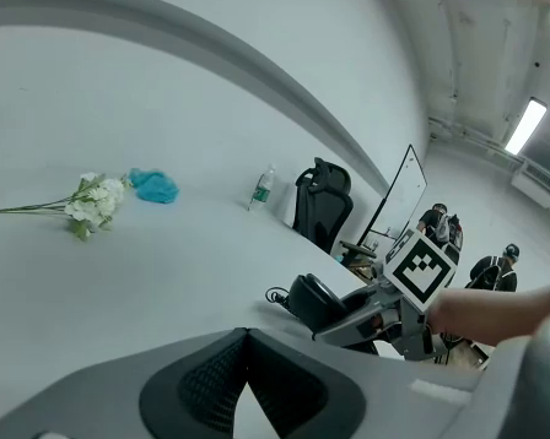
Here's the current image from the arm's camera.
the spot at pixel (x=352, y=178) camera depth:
199.5 cm.
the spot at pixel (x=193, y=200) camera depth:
64.6 cm.
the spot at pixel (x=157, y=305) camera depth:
19.5 cm.
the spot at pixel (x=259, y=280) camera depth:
36.1 cm.
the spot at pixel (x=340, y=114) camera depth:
127.1 cm.
